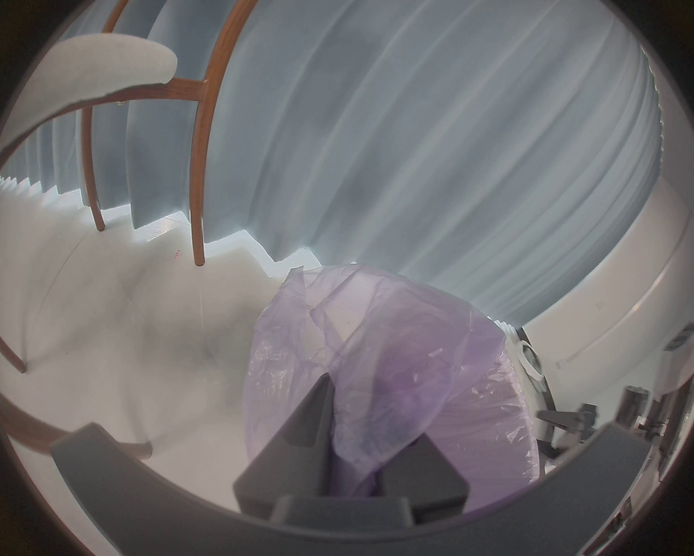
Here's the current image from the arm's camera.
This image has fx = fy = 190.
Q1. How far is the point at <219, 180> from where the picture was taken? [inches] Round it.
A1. 13

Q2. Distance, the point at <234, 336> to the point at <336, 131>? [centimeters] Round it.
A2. 46

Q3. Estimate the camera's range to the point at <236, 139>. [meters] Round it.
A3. 0.28

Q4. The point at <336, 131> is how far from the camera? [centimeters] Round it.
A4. 28

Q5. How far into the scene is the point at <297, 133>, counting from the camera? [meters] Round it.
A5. 0.32

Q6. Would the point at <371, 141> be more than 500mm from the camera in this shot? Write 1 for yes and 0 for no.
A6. 0

